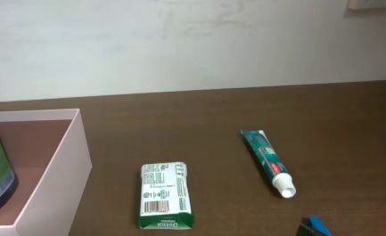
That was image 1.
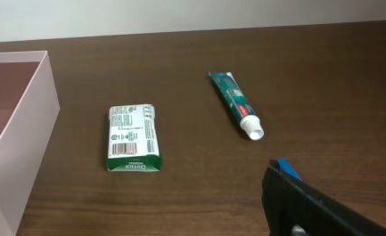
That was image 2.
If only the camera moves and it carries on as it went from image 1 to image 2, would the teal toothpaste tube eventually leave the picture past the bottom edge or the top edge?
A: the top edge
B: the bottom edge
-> A
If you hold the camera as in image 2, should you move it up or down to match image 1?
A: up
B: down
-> A
